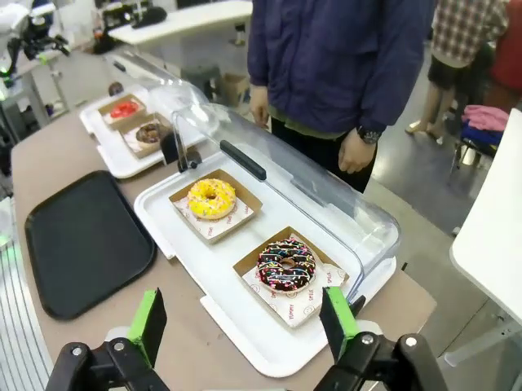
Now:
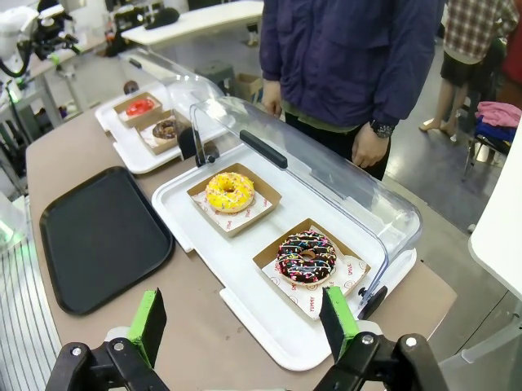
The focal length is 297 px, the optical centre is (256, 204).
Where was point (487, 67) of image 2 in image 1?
[475, 70]
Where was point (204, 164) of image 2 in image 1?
[186, 169]
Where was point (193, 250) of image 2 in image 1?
[175, 257]
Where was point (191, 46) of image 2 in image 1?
[178, 45]
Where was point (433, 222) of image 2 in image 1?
[417, 226]
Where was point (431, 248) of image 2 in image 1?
[414, 252]
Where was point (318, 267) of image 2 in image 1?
[297, 276]
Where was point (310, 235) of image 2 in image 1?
[290, 243]
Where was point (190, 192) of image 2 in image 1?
[172, 198]
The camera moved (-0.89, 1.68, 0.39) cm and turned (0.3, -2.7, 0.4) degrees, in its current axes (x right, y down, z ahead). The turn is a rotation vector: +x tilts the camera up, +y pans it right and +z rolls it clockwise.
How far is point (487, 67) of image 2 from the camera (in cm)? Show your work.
In image 1: (475, 70)
Lens distortion: too large to triangulate
Estimated depth ≈ 149.9 cm
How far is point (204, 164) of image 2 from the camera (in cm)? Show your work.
In image 1: (186, 169)
Lens distortion: small
With the camera's turn undone = (186, 169) rotated by (-0.3, 2.7, -0.4) degrees = (200, 171)
Disparity in y = 171 - 164 = 7 px, too small to triangulate
Estimated depth ≈ 66.7 cm
